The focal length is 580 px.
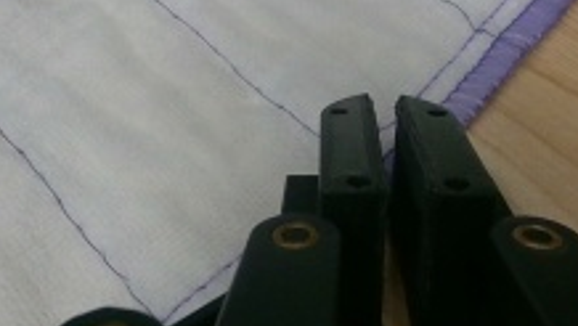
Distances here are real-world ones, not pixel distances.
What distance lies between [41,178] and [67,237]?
0.049ft

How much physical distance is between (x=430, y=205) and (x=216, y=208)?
53 mm

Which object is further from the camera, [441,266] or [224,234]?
[224,234]

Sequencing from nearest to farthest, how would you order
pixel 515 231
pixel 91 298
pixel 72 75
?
pixel 515 231 < pixel 91 298 < pixel 72 75

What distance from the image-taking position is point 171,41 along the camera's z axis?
0.436ft

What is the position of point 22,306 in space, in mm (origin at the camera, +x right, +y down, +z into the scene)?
(-48, 26, 110)

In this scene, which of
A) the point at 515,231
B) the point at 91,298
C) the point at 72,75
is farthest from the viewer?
the point at 72,75

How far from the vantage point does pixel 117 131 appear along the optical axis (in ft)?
0.406

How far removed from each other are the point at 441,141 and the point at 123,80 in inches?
3.02

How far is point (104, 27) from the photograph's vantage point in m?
0.136

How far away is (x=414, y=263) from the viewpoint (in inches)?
3.16

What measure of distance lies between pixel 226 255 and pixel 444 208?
0.051 m

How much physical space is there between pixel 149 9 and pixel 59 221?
0.054 meters

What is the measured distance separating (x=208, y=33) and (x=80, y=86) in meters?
0.031

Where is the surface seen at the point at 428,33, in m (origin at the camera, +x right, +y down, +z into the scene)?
(0.032, -0.030, 0.129)

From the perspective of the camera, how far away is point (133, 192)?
0.386 ft

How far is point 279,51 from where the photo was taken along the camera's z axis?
0.129 meters

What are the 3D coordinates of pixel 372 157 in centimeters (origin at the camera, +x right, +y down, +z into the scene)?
(1.2, -0.1, 8.2)

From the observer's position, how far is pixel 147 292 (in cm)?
10.9

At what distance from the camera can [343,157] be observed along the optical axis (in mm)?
82

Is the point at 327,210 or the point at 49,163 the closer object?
the point at 327,210

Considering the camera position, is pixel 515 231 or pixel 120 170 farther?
pixel 120 170

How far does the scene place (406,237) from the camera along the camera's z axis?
0.085 meters
